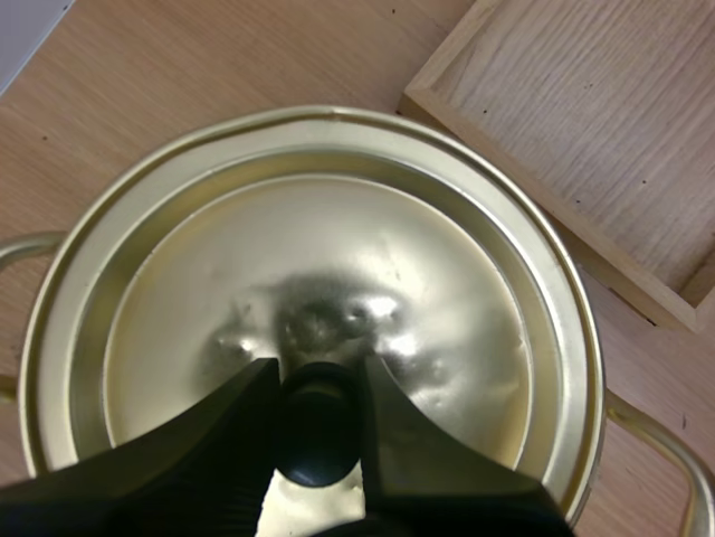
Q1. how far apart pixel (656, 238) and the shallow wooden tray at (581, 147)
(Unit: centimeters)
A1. around 5.4cm

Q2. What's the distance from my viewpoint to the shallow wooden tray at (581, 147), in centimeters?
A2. around 19.4cm

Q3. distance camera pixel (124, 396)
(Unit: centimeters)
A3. around 13.5cm

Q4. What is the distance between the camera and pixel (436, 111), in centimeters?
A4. around 17.7cm

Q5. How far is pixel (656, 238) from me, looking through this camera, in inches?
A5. around 7.7in

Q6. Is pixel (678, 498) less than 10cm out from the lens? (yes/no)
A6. no

